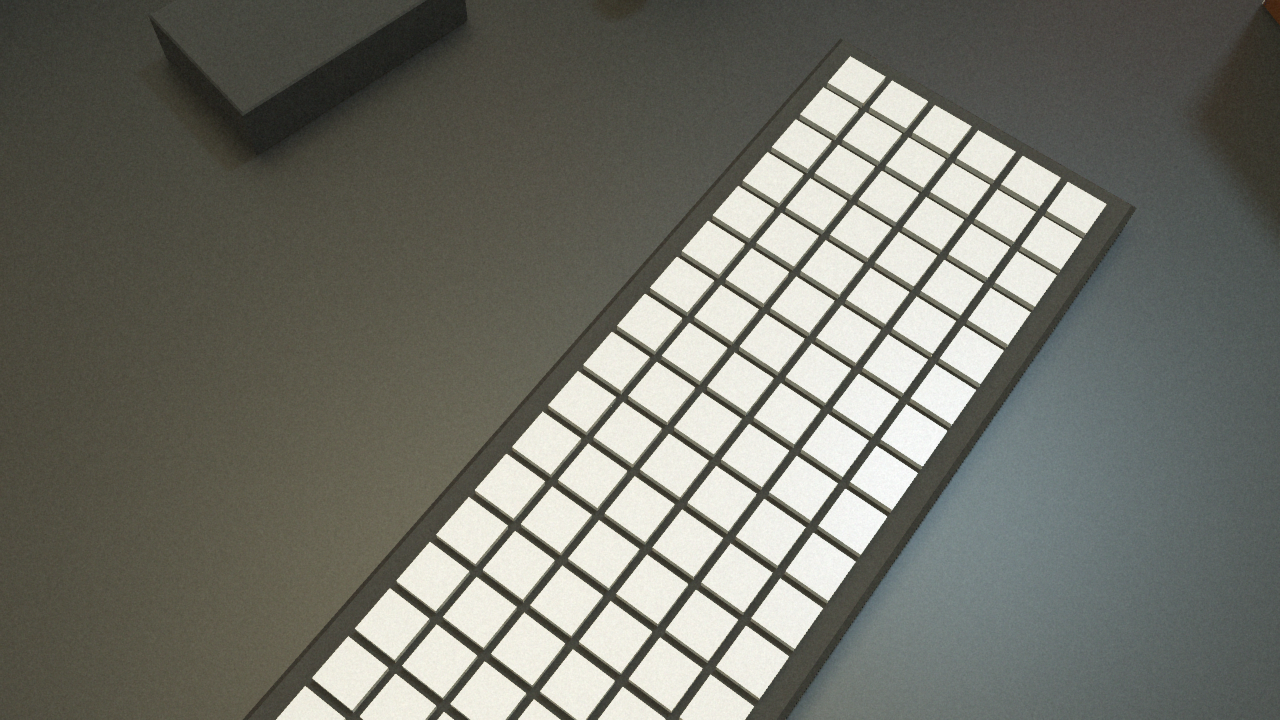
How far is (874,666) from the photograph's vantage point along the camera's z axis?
17.06 inches

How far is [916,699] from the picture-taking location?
429 mm

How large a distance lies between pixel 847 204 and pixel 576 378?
0.122 metres

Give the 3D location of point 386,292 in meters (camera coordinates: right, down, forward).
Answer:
(-0.091, -0.024, 0.490)

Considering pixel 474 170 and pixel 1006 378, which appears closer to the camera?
pixel 1006 378

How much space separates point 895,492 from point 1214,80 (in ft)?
0.781

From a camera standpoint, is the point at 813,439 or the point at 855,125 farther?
the point at 855,125

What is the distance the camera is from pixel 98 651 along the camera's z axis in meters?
0.428

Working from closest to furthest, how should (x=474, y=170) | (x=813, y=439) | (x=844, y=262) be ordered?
(x=813, y=439) → (x=844, y=262) → (x=474, y=170)

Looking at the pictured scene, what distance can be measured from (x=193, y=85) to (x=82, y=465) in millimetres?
159

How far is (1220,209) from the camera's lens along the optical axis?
1.700 ft

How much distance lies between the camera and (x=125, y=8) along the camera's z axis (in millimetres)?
546

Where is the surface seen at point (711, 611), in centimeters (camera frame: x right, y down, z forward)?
(2.2, 7.8, 42.2)

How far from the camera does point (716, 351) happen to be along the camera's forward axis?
46.4 centimetres

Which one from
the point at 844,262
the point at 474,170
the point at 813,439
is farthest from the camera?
the point at 474,170

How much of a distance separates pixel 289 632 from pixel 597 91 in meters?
0.237

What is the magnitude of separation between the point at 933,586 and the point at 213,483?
241mm

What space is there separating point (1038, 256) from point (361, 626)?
26.5 cm

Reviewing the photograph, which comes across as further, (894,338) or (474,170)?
(474,170)

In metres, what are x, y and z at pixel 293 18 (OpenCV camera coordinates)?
(-0.131, -0.129, 0.514)

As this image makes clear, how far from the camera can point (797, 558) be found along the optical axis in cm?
43.1

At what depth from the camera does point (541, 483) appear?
440mm

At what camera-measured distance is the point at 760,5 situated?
0.557 meters
